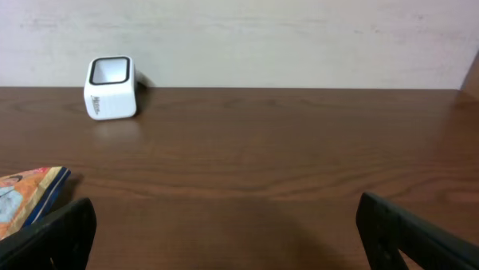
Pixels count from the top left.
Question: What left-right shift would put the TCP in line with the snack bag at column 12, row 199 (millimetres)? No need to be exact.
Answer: Left: 204 mm.

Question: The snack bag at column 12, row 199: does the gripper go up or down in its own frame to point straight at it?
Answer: Down.

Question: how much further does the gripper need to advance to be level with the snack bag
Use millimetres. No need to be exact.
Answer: 123 mm.

